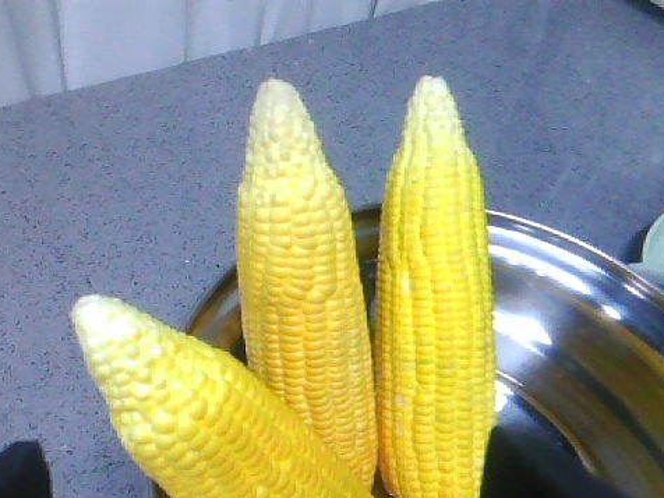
To centre the pot at pixel <613, 375> in the shot, which way should the camera pan, right or left?
right
Suppose the robot wants the pot at pixel <613, 375> dead centre in its view. Should it rotate the camera right or left?
right
